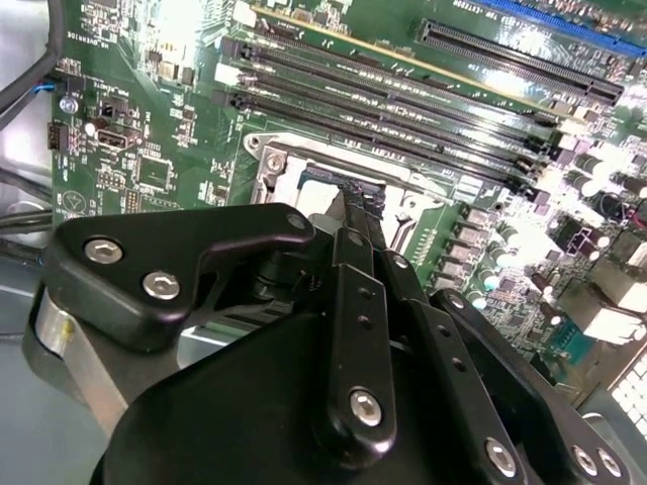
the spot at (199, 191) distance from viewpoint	204 mm
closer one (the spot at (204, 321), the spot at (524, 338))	the spot at (204, 321)
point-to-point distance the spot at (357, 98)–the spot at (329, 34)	29 mm
